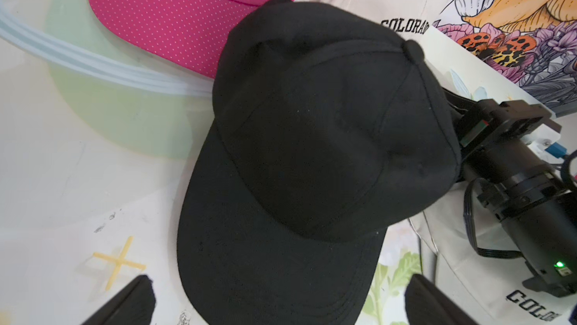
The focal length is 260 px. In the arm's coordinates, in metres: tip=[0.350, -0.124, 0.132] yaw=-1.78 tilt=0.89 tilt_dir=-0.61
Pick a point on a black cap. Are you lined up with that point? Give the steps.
Black cap: pixel (330, 152)
Where the gripper would land if lowered straight down: (223, 266)
Offset right in the picture ≈ 0.038 m
Offset up in the picture ≈ 0.058 m
Picture right, in the arm's axes = (cos(yaw), sin(yaw)) = (cos(-1.78), sin(-1.78)) = (-0.208, -0.978)
Picture up, in the arm's axes = (-sin(yaw), cos(yaw)) = (0.978, -0.208)
Move = offset right * picture right + offset up * picture up = 0.038 * (-0.208, -0.978) + 0.058 * (0.978, -0.208) = (0.049, -0.049) m
Goal = tip + move = (0.350, -0.124) + (0.049, -0.049) = (0.399, -0.173) m
Length of the move = sqrt(0.049^2 + (-0.049)^2) = 0.069 m
Lined up (within 0.02 m)? 0.069 >= 0.02, so no
